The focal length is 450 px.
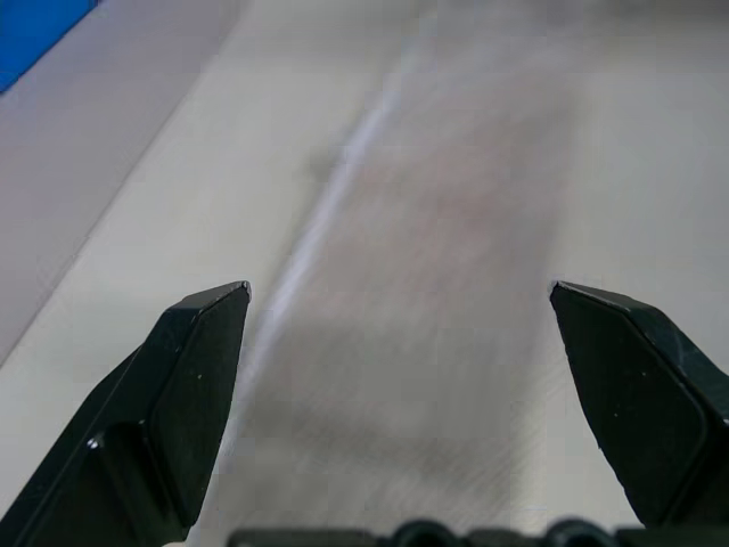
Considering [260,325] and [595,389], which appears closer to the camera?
[595,389]

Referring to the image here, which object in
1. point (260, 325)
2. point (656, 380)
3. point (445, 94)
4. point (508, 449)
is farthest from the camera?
point (445, 94)

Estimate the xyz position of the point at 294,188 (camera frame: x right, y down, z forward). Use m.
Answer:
(-0.036, -0.045, 0.232)

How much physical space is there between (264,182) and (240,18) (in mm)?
178

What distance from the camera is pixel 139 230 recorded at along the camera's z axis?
0.243 metres

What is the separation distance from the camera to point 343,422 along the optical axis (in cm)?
16.5

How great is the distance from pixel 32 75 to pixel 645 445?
0.459 m

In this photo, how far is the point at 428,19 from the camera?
0.929 ft

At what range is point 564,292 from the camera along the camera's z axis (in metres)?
0.100

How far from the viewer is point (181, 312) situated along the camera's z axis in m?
0.077

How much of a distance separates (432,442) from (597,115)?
0.181 m

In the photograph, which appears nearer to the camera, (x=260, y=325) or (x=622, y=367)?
(x=622, y=367)

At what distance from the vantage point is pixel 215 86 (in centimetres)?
29.7

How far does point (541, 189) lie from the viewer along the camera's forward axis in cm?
20.7

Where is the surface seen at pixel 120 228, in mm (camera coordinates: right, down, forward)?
(-135, -26, 247)

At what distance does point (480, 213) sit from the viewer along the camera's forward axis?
0.203 meters

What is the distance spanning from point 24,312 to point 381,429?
0.648 feet

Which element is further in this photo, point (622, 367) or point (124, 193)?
point (124, 193)

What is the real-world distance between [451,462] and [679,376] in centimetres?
10.4

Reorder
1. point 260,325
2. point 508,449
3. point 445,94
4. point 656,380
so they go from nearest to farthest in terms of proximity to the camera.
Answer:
point 656,380 → point 508,449 → point 260,325 → point 445,94

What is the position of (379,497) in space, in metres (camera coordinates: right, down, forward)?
(0.005, 0.076, 0.152)

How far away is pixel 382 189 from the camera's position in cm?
21.7

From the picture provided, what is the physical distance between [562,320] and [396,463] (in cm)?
8.5
